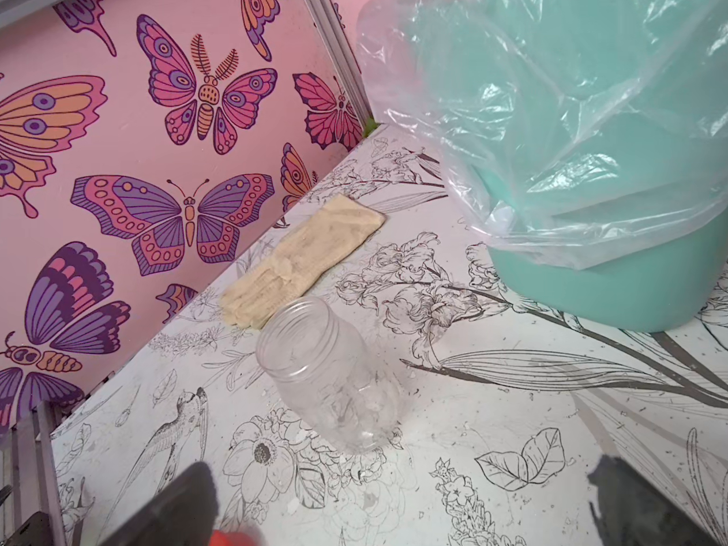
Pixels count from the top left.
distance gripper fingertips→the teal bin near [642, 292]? 0.25 metres.
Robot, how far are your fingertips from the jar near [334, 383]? 0.19 metres.
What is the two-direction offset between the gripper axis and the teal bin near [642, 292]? Right 0.17 metres, down 0.05 metres.
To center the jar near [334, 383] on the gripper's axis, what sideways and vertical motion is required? Left 0.05 metres, down 0.11 metres.
